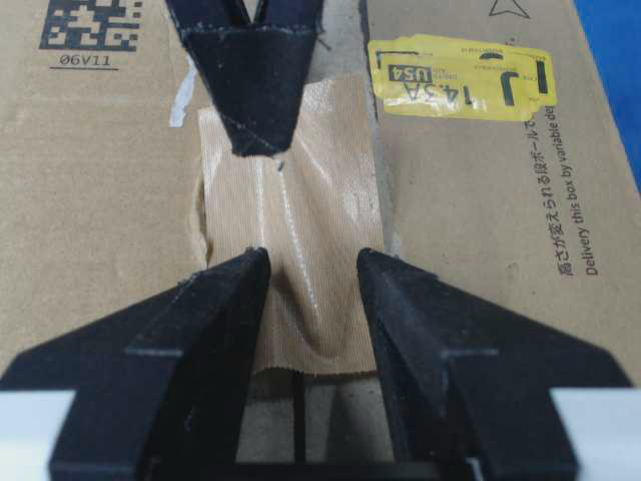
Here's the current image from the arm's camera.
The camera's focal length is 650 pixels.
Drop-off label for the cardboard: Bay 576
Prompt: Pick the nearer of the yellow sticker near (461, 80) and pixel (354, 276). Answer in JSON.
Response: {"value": "pixel (354, 276)"}

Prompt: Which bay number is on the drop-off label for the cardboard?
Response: The label says the cardboard goes to Bay 576.

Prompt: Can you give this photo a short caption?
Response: Black gripper over taped cardboard

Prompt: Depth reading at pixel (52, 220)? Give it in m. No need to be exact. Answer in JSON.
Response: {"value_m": 0.18}

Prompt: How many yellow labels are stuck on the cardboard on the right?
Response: One

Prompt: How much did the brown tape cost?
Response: Can't tell from a photo

